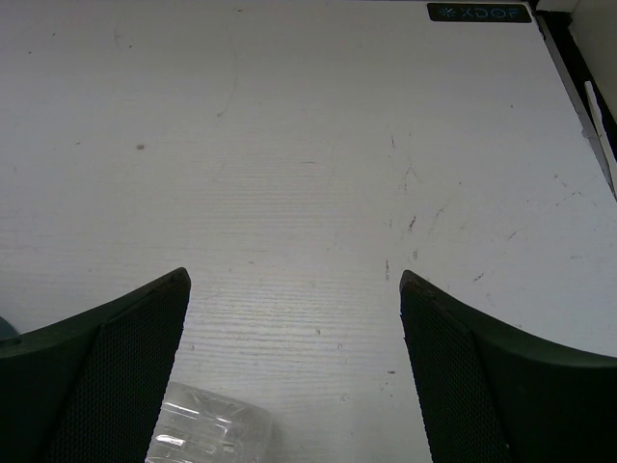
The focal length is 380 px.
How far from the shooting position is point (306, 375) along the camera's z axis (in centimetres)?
23.4

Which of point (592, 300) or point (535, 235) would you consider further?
point (535, 235)

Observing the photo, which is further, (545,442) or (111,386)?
(111,386)

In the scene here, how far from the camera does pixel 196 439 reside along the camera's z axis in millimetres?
217

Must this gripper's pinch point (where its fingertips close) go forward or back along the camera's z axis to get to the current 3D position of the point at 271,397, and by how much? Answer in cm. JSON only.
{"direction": "forward", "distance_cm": 7.8}

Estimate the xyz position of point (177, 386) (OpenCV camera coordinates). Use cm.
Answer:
(-8.0, 9.1, 23.0)

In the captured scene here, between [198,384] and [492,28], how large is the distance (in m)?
0.44

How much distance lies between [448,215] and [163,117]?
259 millimetres

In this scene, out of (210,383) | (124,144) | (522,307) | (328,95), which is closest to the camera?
(210,383)

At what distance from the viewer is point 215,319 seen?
0.820 ft

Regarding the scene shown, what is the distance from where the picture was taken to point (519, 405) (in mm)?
65

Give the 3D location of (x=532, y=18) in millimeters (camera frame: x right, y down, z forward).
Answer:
(245, -239, 408)

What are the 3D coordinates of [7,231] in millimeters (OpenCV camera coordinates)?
(-227, -4, 281)

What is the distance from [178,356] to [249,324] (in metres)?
0.05

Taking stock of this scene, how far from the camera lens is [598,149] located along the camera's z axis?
33.0cm

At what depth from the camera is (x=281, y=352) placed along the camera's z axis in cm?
24.0

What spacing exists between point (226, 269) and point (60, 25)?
35.0 cm

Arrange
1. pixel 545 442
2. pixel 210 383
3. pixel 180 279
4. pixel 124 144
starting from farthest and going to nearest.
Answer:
pixel 124 144
pixel 210 383
pixel 180 279
pixel 545 442

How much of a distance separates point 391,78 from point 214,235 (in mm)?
227

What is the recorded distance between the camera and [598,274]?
26.7 centimetres

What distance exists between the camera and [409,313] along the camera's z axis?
133mm

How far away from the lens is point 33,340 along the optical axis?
7.9cm

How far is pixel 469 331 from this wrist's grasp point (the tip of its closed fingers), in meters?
0.08

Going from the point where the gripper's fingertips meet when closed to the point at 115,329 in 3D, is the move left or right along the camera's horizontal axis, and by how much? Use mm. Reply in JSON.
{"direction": "left", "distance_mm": 42}

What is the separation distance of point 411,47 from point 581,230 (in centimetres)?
23.6

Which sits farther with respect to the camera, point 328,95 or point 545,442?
point 328,95

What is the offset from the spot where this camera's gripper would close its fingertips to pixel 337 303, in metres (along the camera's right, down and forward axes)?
(0.026, 0.028, 0.106)
